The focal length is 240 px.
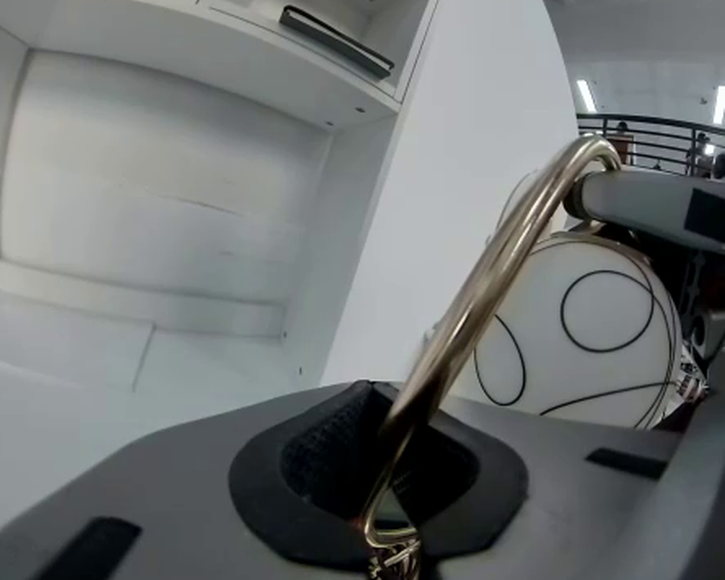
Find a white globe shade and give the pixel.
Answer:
(587, 333)

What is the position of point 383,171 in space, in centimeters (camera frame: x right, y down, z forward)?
(3.0, -16.6, 32.0)

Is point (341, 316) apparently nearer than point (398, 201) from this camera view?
Yes

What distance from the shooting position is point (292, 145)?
1.468 feet

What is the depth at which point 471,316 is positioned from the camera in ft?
0.236

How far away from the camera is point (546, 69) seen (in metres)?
0.749

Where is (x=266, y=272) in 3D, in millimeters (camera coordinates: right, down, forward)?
(-215, -36, 528)

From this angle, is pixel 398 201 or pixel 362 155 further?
pixel 398 201

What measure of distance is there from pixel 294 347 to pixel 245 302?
0.151m

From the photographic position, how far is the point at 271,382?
449 millimetres

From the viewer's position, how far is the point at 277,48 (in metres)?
0.190

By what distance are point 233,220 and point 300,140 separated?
0.217 meters

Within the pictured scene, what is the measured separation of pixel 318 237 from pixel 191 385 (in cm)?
35.0

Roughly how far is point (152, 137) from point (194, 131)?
81 mm

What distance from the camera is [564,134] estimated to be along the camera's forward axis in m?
1.019

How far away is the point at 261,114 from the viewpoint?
39.2cm

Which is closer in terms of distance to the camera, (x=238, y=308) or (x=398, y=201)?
(x=238, y=308)

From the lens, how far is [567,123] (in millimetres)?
1012
